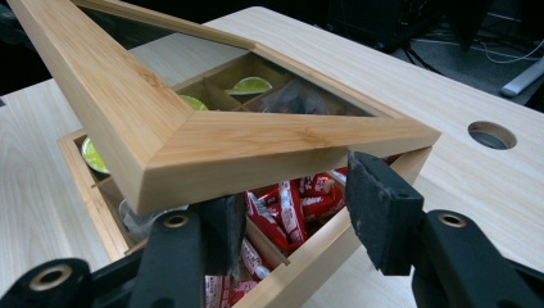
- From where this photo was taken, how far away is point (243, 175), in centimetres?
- Around 7.8 cm
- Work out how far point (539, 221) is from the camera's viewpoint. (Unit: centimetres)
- Around 25.3 cm
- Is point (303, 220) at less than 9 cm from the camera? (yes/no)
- No
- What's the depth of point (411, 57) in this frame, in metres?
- Around 1.656 m
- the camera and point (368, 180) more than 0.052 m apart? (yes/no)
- Yes
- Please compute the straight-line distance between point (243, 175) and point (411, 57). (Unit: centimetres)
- Around 188.2 cm
